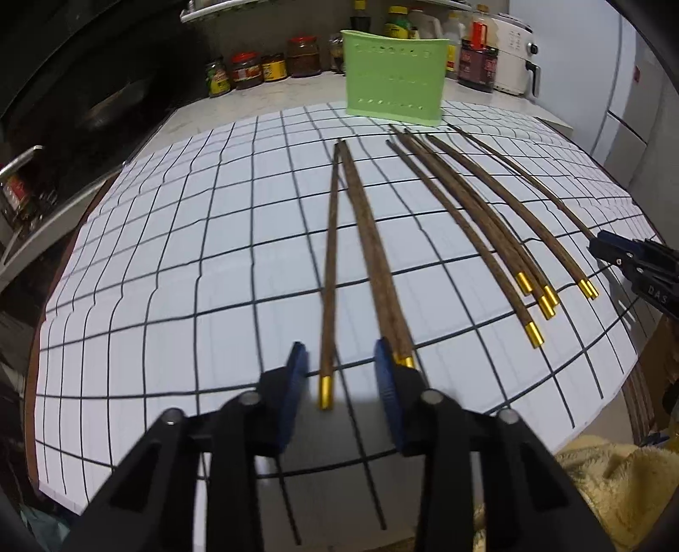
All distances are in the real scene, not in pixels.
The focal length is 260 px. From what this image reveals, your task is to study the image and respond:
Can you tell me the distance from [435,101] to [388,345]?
330 mm

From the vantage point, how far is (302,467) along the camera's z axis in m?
0.098

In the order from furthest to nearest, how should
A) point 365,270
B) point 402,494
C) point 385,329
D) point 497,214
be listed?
1. point 497,214
2. point 365,270
3. point 385,329
4. point 402,494

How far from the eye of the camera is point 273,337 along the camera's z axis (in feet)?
0.444

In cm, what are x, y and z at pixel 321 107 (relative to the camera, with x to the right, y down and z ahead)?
(-2.8, -29.3, 35.4)

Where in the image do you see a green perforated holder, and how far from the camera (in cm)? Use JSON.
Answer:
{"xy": [395, 94], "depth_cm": 27.6}

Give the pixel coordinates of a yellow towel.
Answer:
(603, 488)

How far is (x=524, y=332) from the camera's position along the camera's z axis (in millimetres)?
128

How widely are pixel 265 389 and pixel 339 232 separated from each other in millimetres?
121

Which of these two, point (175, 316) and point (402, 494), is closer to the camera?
point (402, 494)

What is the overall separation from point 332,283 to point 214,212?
13.0 cm

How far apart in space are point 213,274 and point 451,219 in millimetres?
178

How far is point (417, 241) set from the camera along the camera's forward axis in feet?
0.559

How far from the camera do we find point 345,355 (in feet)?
0.424

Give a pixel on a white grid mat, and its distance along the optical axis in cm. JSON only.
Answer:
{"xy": [170, 263], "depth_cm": 16.9}

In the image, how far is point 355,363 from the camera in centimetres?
12.7

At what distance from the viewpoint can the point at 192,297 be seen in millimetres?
151

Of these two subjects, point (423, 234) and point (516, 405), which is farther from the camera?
point (423, 234)

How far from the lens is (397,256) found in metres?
0.164

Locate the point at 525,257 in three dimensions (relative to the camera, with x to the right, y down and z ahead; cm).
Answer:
(13.6, -2.2, 15.5)

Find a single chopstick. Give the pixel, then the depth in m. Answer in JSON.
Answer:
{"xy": [328, 272], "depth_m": 0.158}
